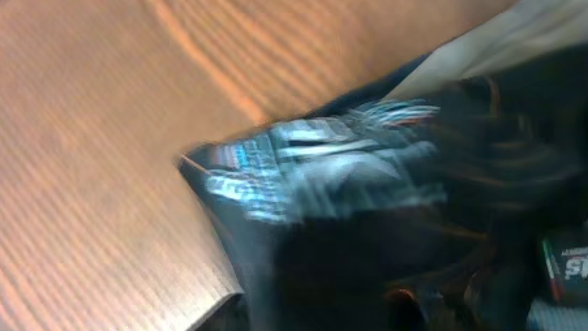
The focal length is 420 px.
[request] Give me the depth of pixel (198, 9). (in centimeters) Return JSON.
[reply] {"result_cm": 27.3}
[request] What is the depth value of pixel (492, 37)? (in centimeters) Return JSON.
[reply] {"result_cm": 23.7}
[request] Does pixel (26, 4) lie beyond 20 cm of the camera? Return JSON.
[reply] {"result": true}
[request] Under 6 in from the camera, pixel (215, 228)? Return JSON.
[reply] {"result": false}
